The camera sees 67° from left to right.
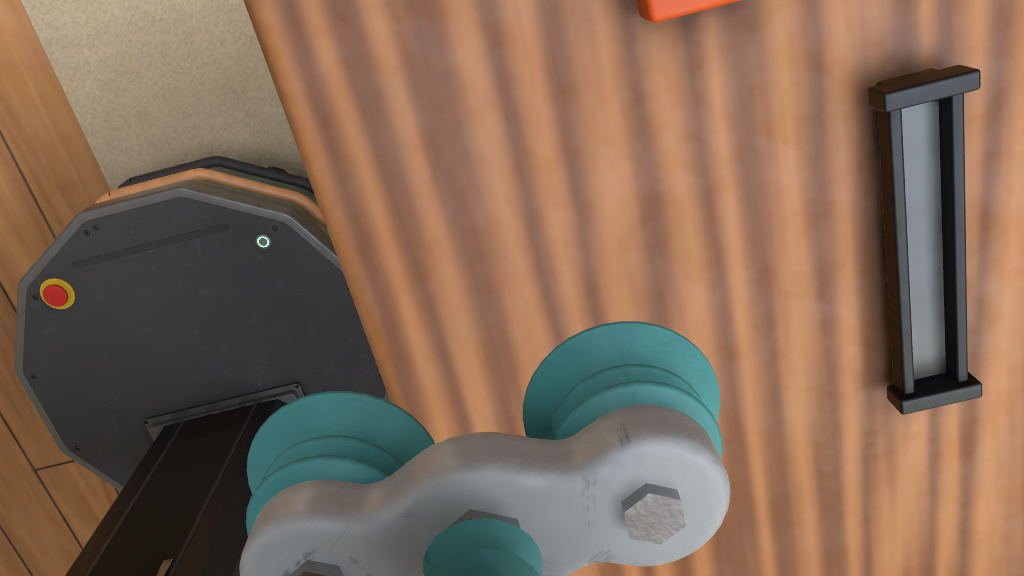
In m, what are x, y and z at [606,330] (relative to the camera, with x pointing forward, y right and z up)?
(0.123, 0.015, -0.007)

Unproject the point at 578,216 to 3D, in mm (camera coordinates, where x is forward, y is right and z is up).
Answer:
(496, 42, 46)

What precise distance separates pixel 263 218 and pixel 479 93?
68.7 centimetres

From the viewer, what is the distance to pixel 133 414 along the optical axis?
1.184 metres

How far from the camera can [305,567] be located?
0.107 m

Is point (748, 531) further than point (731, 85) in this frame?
Yes

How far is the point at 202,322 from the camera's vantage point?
1.128 m

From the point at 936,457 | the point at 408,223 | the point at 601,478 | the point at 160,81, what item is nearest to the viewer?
the point at 601,478

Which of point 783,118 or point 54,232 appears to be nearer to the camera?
point 783,118

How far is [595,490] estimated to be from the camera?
0.345 feet

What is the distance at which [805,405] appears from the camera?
0.559 m

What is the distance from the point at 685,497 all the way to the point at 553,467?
1.9cm

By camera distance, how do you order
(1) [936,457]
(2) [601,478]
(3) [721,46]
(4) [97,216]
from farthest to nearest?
(4) [97,216]
(1) [936,457]
(3) [721,46]
(2) [601,478]

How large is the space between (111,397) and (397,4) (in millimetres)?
962

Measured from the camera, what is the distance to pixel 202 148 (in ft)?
4.180

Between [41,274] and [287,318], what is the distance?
0.341m

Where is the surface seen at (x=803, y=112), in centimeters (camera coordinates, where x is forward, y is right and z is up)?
(47.5, 17.8, 10.7)

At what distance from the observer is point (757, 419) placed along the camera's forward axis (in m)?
0.563

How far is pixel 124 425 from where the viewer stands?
1.191 m

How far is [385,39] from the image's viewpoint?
1.474 ft

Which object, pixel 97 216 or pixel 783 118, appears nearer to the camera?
pixel 783 118

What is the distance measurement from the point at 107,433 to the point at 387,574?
1.256 meters

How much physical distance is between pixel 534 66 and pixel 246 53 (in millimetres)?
904
